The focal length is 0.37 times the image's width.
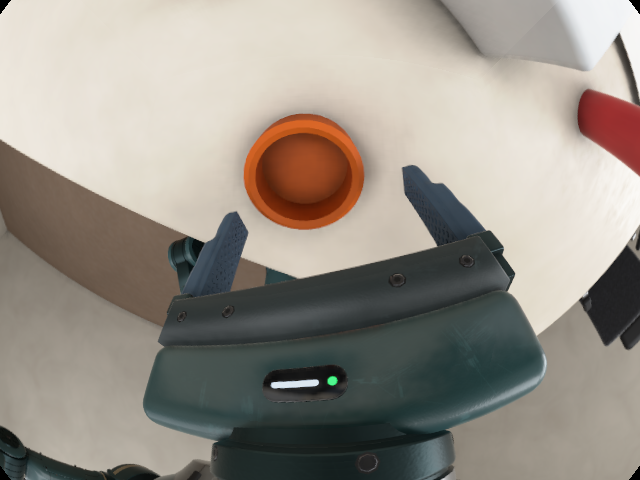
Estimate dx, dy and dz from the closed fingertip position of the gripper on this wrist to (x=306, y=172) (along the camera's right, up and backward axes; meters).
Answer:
(-0.010, 0.025, -0.022)

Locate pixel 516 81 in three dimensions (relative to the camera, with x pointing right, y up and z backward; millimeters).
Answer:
(165, 133, -116)

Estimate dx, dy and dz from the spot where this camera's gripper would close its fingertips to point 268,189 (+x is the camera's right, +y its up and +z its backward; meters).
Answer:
(-0.039, 0.013, -0.024)

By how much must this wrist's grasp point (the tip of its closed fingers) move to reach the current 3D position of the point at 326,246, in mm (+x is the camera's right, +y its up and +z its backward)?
(6, -32, -72)

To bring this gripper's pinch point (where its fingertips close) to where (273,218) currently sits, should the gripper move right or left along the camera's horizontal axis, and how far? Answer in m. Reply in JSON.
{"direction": "left", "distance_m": 0.033}

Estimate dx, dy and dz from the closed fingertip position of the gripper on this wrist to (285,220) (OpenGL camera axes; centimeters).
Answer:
(-2.5, -1.1, -1.7)

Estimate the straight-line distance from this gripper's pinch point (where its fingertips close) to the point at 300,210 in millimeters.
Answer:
34

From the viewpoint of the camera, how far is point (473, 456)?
4.256 ft

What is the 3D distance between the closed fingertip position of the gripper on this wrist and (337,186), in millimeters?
37

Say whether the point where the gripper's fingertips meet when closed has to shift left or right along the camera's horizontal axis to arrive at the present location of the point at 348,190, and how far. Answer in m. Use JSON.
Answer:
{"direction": "right", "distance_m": 0.020}

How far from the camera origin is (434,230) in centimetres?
10.3

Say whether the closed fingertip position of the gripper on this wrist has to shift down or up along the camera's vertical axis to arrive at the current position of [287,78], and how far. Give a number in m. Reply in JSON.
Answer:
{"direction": "up", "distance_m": 0.082}

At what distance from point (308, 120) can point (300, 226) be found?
75 millimetres

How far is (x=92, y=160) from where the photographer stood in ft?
0.479

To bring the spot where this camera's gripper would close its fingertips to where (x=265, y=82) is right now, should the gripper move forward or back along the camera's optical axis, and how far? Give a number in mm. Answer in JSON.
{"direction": "back", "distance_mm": 20}

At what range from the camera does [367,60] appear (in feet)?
0.403

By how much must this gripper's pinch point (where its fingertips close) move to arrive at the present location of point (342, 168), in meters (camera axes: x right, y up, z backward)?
(0.017, 0.028, -0.021)

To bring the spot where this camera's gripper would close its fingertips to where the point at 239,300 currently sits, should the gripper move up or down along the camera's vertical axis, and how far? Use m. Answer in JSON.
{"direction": "down", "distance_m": 0.044}

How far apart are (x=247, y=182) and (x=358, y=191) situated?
0.074 metres

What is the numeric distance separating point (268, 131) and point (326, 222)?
2.94 inches
